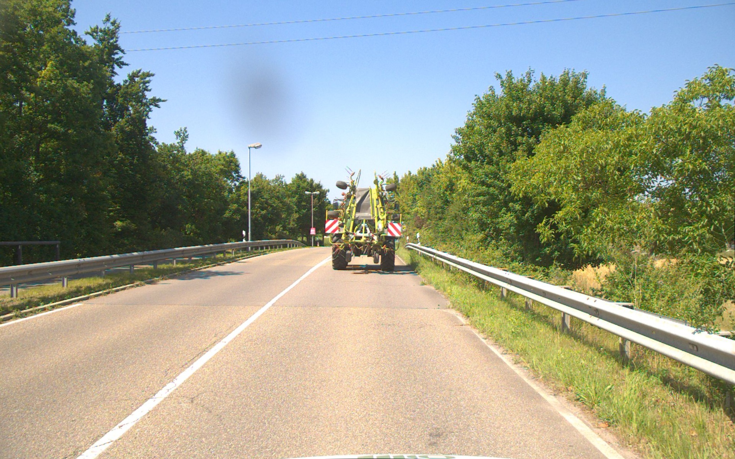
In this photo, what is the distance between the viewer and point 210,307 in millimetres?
11885

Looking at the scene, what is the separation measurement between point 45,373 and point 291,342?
298 centimetres

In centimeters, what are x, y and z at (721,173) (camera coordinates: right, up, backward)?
(739, 105, -1312)

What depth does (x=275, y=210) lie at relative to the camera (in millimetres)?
75891

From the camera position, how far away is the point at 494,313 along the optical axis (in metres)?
10.2

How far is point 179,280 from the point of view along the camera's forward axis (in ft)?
58.5

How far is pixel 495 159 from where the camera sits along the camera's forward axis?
18.6 meters

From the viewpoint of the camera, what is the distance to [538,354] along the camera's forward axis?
7116 millimetres

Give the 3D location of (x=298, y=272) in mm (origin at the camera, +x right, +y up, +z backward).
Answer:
(-2645, -1544, -21640)

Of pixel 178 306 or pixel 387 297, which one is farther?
pixel 387 297

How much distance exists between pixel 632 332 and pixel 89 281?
506 inches

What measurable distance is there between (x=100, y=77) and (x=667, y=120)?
20.6 metres

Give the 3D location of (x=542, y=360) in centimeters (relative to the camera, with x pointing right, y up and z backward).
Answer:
(186, -141, -683)

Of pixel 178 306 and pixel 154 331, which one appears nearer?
pixel 154 331

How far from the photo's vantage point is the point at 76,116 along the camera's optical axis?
21540 mm

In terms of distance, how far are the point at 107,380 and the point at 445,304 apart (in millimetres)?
7814

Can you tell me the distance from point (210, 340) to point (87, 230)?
2006 centimetres

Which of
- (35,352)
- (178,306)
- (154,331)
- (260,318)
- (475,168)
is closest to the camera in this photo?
(35,352)

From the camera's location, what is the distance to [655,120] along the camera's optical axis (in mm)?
12633

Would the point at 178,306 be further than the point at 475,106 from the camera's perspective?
No

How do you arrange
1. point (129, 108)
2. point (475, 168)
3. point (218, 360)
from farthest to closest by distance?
1. point (129, 108)
2. point (475, 168)
3. point (218, 360)

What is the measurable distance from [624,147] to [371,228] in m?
10.3

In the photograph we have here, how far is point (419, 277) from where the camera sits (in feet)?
66.3
